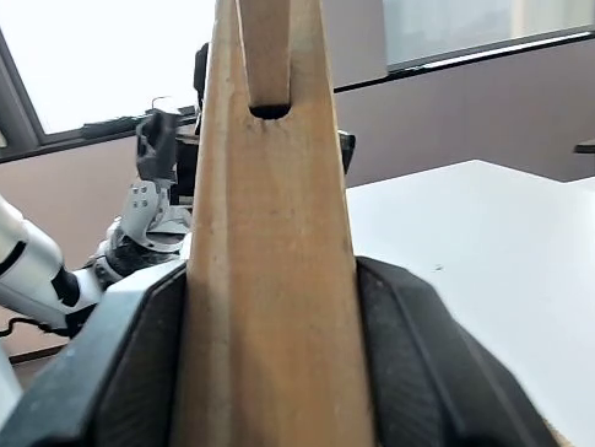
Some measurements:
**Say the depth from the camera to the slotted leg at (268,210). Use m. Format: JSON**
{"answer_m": 0.094}

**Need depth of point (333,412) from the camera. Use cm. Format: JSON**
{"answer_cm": 7.3}

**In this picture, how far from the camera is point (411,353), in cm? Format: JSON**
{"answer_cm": 6.1}

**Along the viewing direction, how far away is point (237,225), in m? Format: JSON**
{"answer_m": 0.093}

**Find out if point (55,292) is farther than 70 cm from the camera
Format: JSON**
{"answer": false}

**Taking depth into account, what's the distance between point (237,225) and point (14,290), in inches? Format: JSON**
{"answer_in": 13.2}

